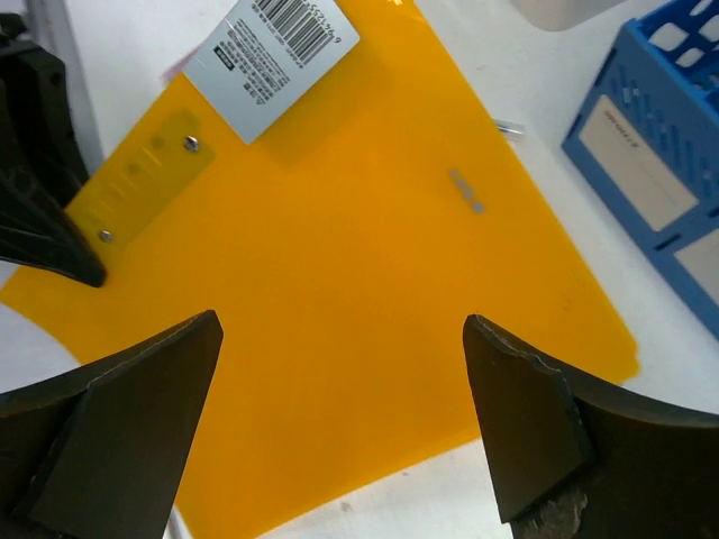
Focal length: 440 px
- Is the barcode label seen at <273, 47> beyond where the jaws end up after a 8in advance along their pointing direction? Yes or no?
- no
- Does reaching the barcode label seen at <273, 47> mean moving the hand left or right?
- left
